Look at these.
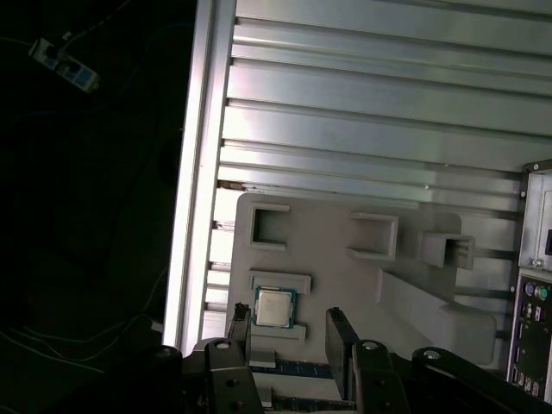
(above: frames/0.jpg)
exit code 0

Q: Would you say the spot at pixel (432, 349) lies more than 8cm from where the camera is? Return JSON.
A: {"result": true}
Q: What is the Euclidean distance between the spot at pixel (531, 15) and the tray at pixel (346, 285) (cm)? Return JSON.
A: {"result_cm": 32.0}
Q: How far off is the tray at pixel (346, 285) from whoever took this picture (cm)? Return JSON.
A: {"result_cm": 32.7}
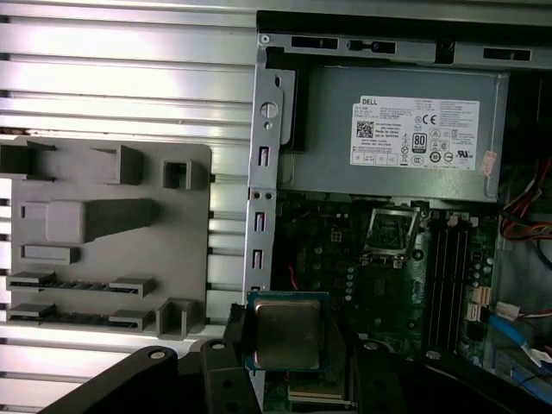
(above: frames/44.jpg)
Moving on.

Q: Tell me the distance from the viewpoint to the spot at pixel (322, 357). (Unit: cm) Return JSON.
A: {"result_cm": 15.4}
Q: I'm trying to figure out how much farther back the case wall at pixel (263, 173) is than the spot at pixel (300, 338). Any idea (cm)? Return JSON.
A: {"result_cm": 4.5}
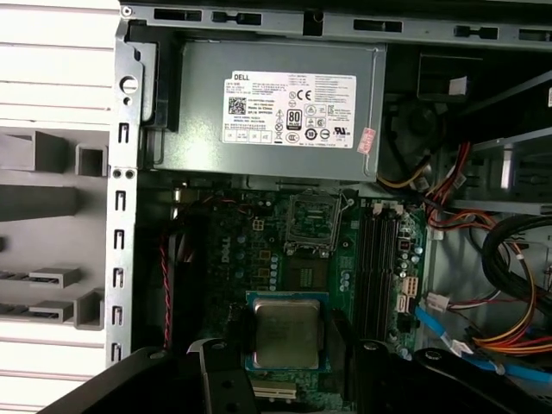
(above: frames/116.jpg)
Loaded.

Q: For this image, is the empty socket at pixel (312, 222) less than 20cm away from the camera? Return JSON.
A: {"result": false}
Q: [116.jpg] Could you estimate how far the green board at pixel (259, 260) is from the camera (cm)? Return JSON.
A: {"result_cm": 34.9}
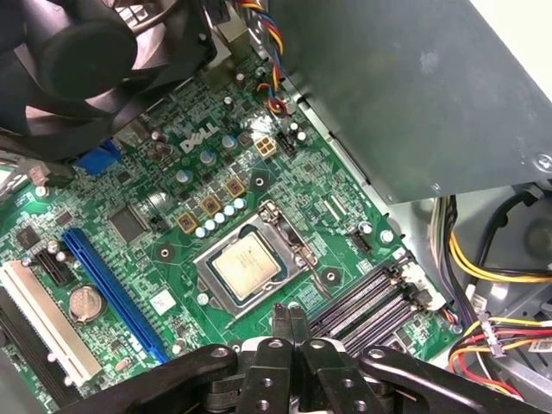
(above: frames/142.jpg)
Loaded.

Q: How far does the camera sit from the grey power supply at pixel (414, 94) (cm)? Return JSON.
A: {"result_cm": 12.2}
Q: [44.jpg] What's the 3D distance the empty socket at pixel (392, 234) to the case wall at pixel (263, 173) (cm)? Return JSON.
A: {"result_cm": 20.7}
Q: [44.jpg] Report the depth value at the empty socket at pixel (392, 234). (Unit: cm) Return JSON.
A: {"result_cm": 35.4}
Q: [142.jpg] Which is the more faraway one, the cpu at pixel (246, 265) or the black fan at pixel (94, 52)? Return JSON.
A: {"result": "cpu"}
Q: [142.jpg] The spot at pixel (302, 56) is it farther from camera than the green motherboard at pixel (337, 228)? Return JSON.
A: {"result": false}
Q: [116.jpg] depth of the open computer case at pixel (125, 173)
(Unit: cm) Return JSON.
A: {"result_cm": 19.1}
